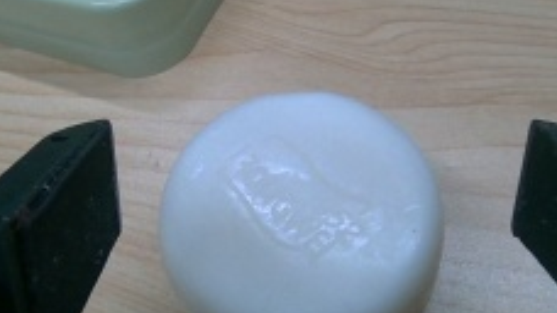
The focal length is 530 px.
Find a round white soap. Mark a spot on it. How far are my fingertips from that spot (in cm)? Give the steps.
Where the fingertips would meet: pixel (314, 162), depth ~ 11.2 cm
Round white soap: pixel (304, 211), depth ~ 11.4 cm
Ahead = object depth - fingertip depth = 11.4 - 11.2 = 0.2 cm
Right of the fingertips ~ -0.2 cm
Down from the fingertips ~ 1.1 cm
Distance = sqrt(ahead**2 + right**2 + down**2) = sqrt(0.2**2 + (-0.2)**2 + 1.1**2) = 1.1 cm
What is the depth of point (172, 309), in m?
0.144
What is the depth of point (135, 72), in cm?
19.0
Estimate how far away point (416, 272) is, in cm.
10.7
